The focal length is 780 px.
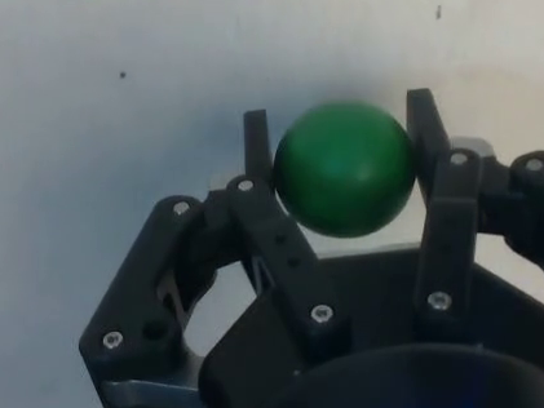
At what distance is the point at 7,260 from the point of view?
34.5 cm

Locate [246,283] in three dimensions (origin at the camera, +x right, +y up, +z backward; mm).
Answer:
(-12, -36, -353)

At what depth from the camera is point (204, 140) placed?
30.8cm

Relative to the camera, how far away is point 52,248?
0.34 metres

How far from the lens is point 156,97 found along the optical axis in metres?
0.30

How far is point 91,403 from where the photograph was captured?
1.327 ft

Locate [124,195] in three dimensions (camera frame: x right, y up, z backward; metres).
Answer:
(-0.061, 0.003, -0.324)

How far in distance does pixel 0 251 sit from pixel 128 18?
0.417ft

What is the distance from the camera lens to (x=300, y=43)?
284 mm

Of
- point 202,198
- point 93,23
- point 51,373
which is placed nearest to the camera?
point 93,23

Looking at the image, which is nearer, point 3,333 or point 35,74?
point 35,74

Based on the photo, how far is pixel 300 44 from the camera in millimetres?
284

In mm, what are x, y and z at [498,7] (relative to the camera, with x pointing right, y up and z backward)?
(77, 67, -277)

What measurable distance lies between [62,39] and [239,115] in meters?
0.07

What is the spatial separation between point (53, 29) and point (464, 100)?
0.497ft

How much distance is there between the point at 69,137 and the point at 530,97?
0.18m

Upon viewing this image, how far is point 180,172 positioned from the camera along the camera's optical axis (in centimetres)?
31.7

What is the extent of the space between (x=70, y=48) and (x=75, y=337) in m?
0.15

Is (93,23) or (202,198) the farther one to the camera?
(202,198)

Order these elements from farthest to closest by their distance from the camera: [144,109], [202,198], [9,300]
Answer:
1. [9,300]
2. [202,198]
3. [144,109]

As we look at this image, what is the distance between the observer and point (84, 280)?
13.89 inches

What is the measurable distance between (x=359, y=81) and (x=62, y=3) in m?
0.11

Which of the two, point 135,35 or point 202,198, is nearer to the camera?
point 135,35
